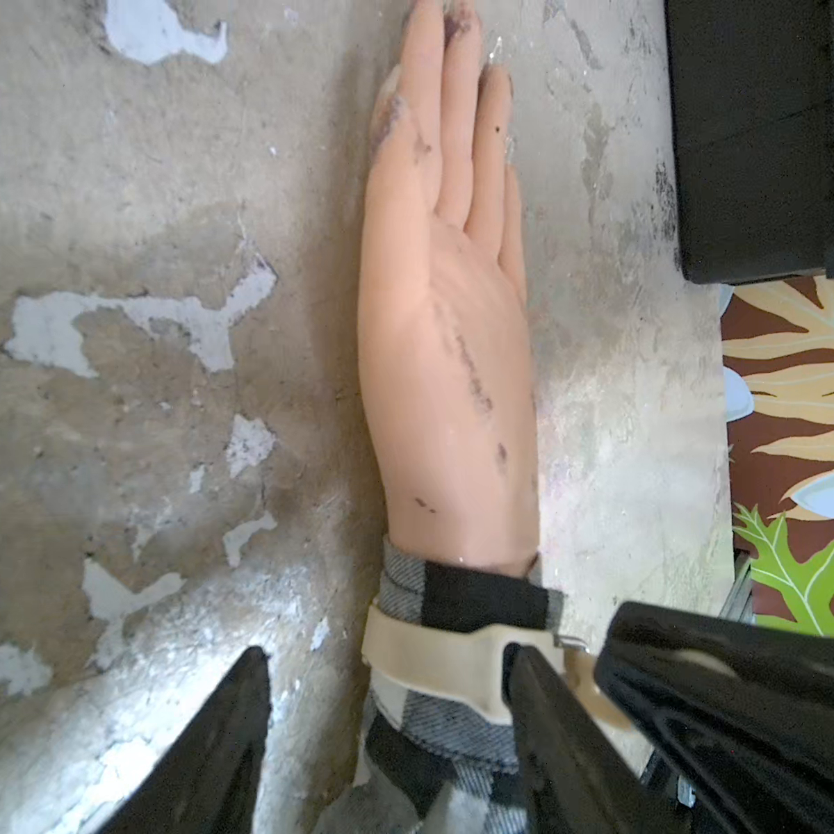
[request] Gripper aimed at the watch seen at (x=428, y=639), within 5cm? Return a boolean.
[reply] true
[request] Along the gripper's pointing direction, how far is the fingertip plane from the watch seen at (x=428, y=639)?
[reply] It's 2.2cm.
